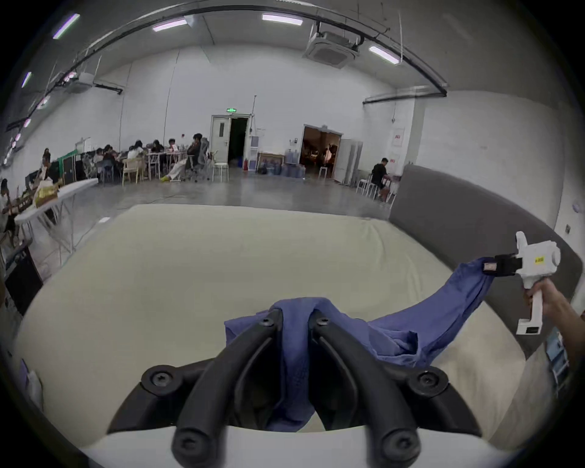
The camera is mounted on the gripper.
Which one is farther, camera-wise: pixel (285,147) or pixel (161,280)? Pixel (285,147), I'd say.
Pick the farther one: pixel (337,249) or pixel (161,267). Probably pixel (337,249).
Looking from the camera, how much further away is pixel (262,156) than pixel (228,260) (mm)? 5198 millimeters farther.
What is the distance between pixel (228,260) and pixel (285,147), measured point to point (mm)? Somewhere around 6431 millimeters.
